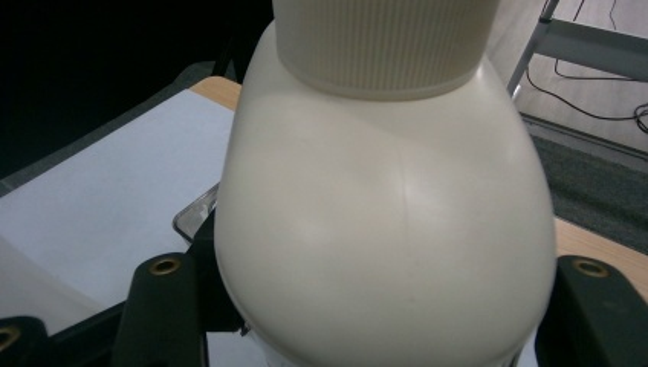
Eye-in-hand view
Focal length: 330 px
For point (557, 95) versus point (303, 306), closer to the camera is point (303, 306).
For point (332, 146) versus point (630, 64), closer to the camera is point (332, 146).
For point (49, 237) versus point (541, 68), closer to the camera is point (49, 237).
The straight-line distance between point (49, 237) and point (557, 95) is 1.92 m.
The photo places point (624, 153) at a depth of 1.33 m.
